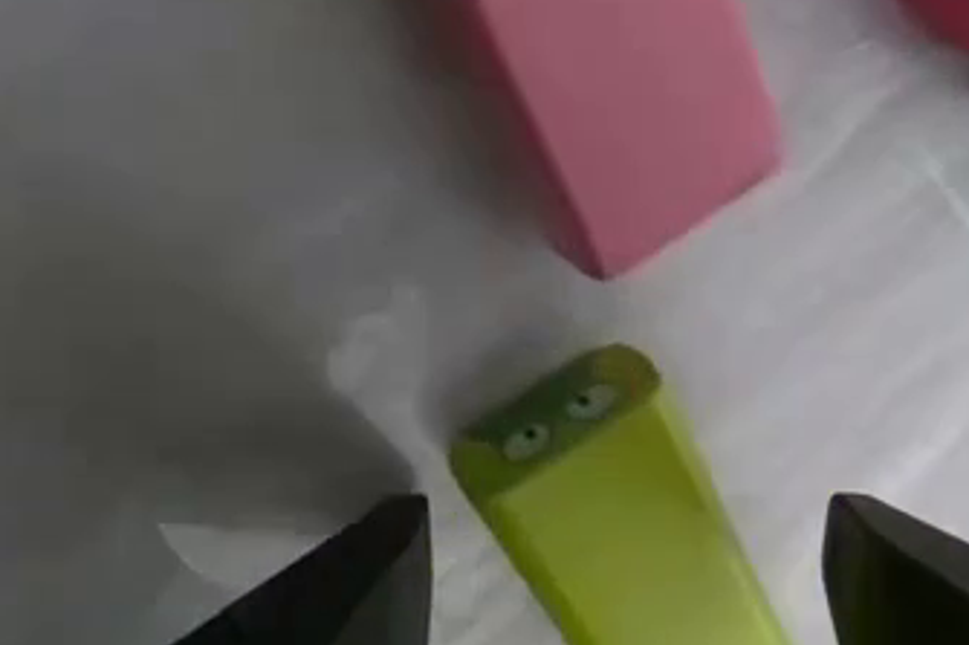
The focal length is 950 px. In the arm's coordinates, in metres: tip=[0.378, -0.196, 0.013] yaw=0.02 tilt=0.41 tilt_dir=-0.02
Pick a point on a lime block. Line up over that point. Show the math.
Lime block: pixel (649, 626)
Where the gripper would land: (612, 546)
Error right in the picture ≈ 0.005 m
Error up in the picture ≈ -0.011 m
Picture right, in the arm's axes = (cos(yaw), sin(yaw)) = (cos(0.02), sin(0.02)) = (1.000, 0.020)
Picture up, in the arm's axes = (-sin(yaw), cos(yaw)) = (-0.020, 1.000)
Move = error right × picture right + error up × picture up = 0.005 × (1.000, 0.020) + (-0.011) × (-0.020, 1.000) = (0.005, -0.011) m
New position = tip + move = (0.378, -0.196) + (0.005, -0.011) = (0.383, -0.207) m
Distance to move = √(0.005² + (-0.011)²) = 0.012 m
Already lined up (within 0.02 m)? 0.012 < 0.02, so yes
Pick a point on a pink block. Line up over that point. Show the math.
Pink block: pixel (585, 24)
Where the gripper would land: (612, 546)
Error right in the picture ≈ -0.006 m
Error up in the picture ≈ 0.057 m
Picture right, in the arm's axes = (cos(yaw), sin(yaw)) = (cos(0.02), sin(0.02)) = (1.000, 0.020)
Picture up, in the arm's axes = (-sin(yaw), cos(yaw)) = (-0.020, 1.000)
Move = error right × picture right + error up × picture up = -0.006 × (1.000, 0.020) + 0.057 × (-0.020, 1.000) = (-0.007, 0.057) m
New position = tip + move = (0.378, -0.196) + (-0.007, 0.057) = (0.371, -0.139) m
Distance to move = √((-0.007)² + 0.057²) = 0.057 m
Already lined up (within 0.02 m)? 0.057 ≥ 0.02, so no
